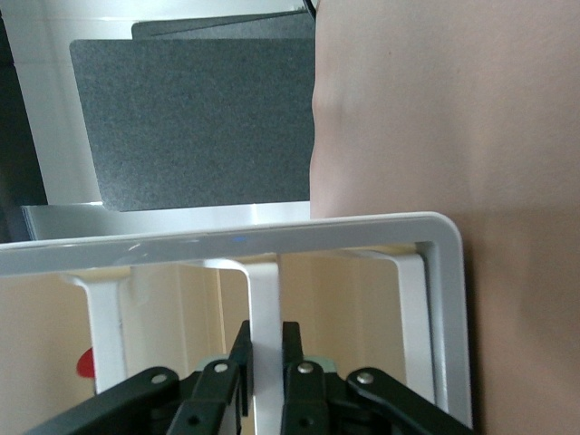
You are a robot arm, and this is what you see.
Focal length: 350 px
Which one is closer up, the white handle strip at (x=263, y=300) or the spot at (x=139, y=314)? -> white handle strip at (x=263, y=300)
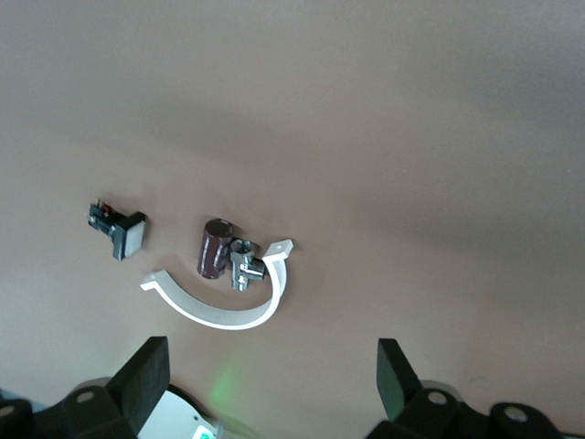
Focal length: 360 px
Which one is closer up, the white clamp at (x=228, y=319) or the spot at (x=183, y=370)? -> white clamp at (x=228, y=319)
